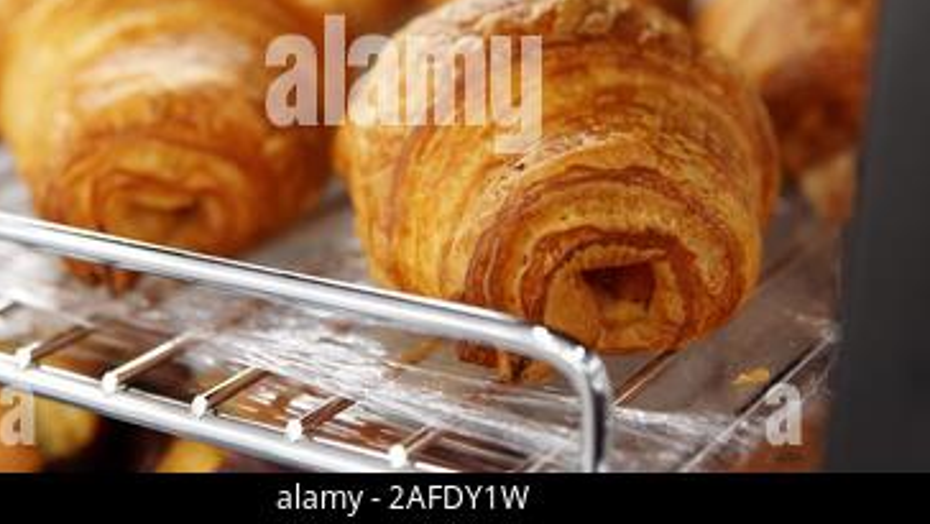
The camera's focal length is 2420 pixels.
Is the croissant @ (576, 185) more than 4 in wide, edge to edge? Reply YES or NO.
NO
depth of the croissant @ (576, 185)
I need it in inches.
~18.4 in
